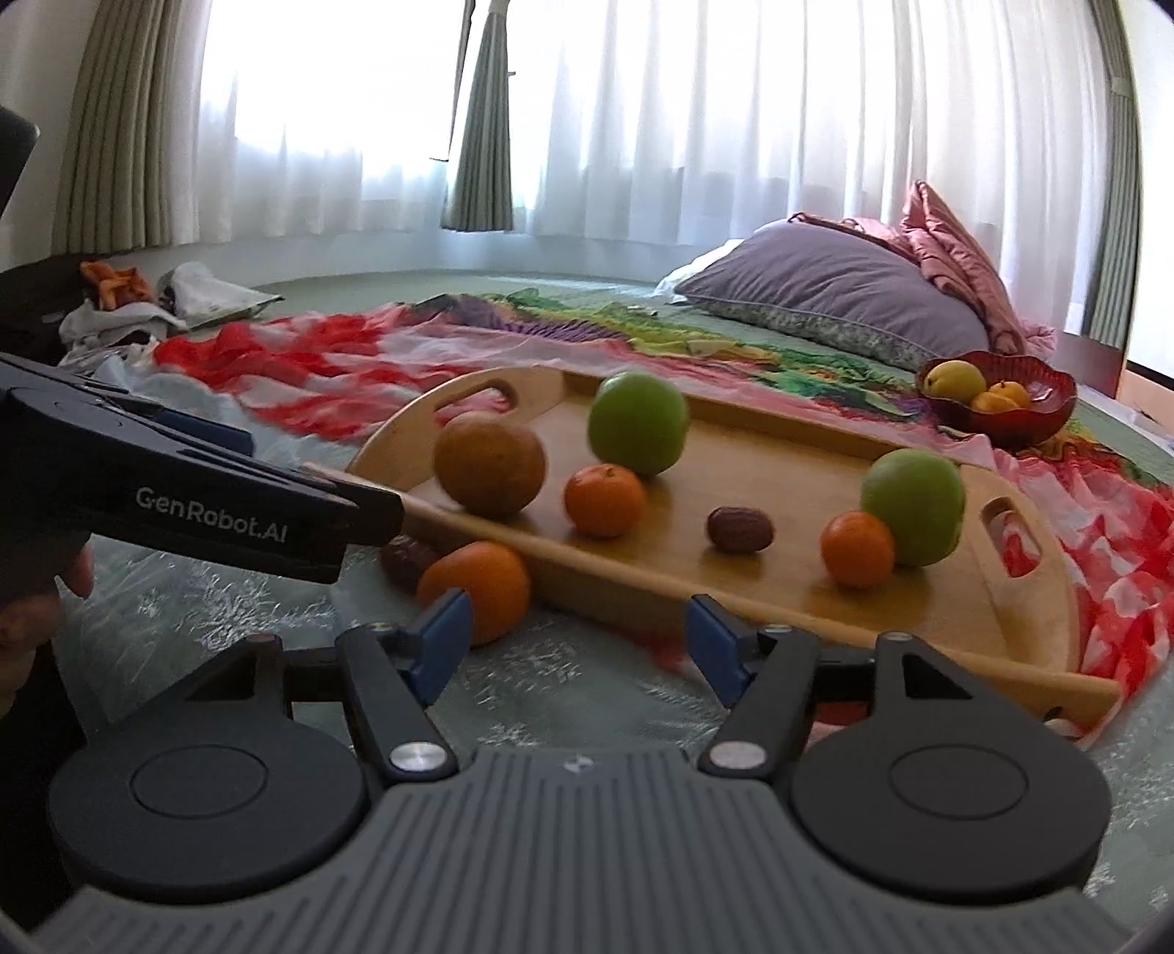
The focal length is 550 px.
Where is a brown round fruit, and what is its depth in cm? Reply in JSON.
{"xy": [491, 465], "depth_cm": 23.1}
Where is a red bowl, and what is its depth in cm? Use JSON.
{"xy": [1017, 428], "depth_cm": 43.6}
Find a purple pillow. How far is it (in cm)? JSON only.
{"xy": [800, 279], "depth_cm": 96.7}
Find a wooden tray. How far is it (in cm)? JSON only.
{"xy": [1012, 630], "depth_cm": 18.0}
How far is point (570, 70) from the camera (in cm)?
154.4
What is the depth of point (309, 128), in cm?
108.5
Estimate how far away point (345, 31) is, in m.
1.05
